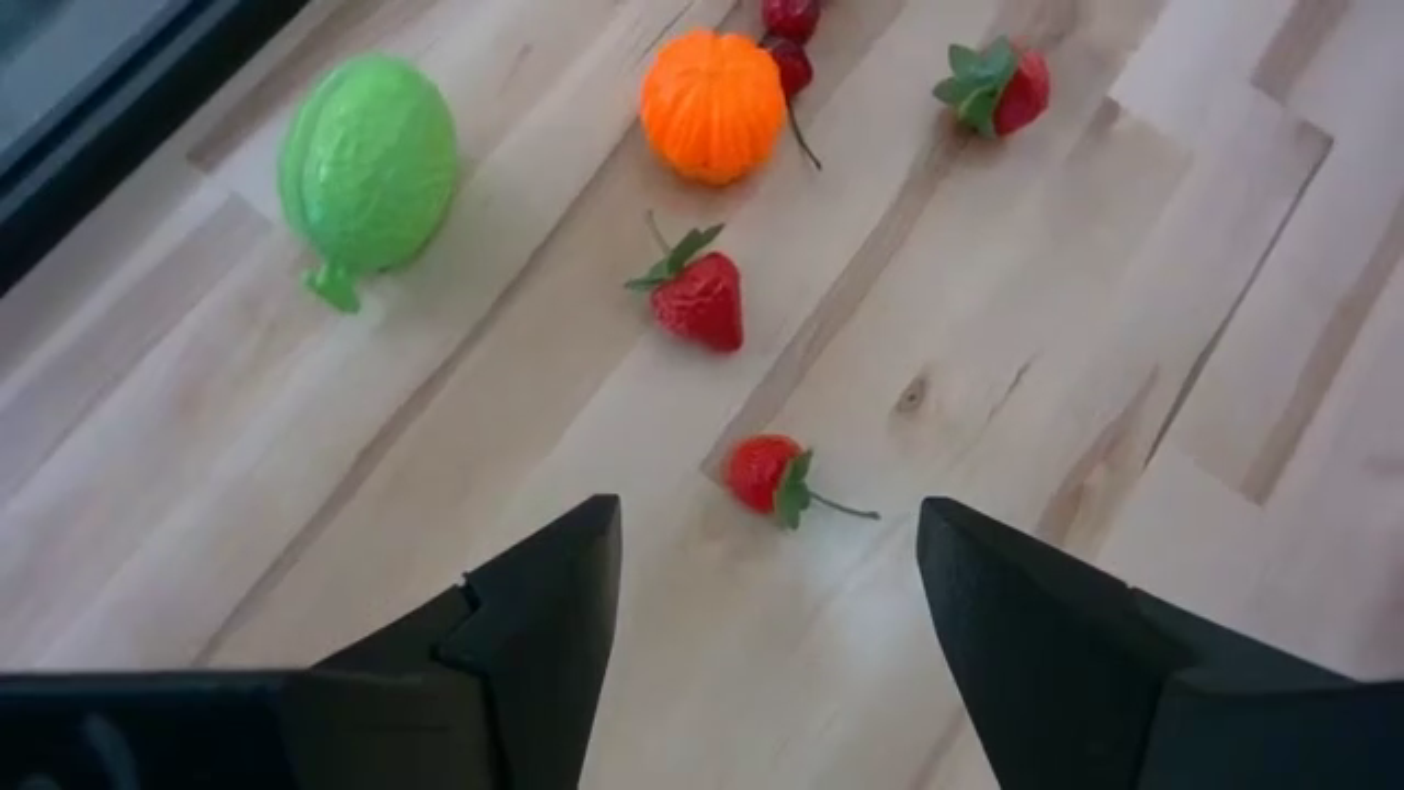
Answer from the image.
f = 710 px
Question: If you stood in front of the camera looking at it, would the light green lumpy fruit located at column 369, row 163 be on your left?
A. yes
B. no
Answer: B

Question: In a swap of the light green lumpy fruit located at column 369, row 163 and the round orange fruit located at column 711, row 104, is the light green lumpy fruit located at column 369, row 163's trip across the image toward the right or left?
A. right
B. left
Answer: A

